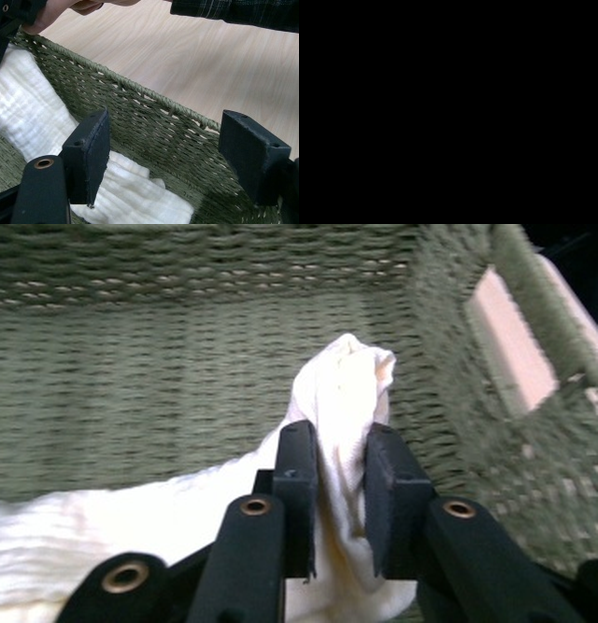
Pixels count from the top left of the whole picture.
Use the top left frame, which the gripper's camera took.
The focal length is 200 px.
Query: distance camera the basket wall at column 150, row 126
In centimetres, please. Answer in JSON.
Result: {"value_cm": 20.0}
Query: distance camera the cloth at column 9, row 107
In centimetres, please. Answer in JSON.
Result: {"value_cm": 17.5}
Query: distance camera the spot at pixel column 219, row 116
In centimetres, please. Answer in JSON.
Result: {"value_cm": 31.0}
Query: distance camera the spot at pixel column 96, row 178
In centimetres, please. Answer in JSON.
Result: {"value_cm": 8.1}
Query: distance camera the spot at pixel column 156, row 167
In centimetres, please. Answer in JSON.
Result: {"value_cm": 24.8}
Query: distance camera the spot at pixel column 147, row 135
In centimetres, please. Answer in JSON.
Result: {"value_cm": 21.7}
